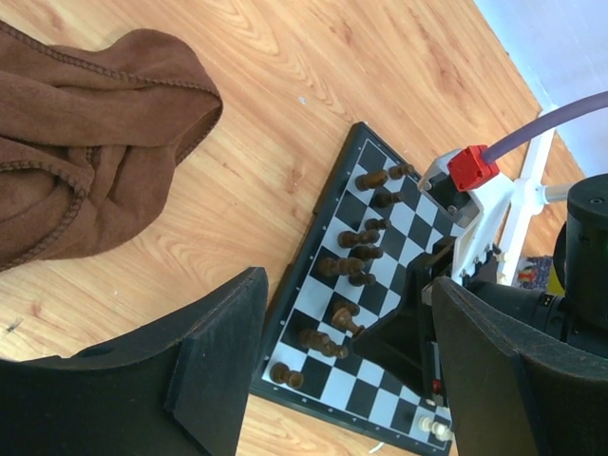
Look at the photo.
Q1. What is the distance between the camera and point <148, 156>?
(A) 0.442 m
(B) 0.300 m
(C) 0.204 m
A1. (B)

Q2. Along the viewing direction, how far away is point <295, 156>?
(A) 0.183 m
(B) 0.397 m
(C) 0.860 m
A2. (B)

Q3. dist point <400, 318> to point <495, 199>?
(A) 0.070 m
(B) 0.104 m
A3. (B)

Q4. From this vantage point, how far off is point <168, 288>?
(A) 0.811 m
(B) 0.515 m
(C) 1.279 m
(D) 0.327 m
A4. (D)

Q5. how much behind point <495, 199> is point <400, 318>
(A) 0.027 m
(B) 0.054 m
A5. (B)

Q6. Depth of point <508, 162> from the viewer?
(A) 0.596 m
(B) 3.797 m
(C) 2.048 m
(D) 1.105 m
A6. (A)

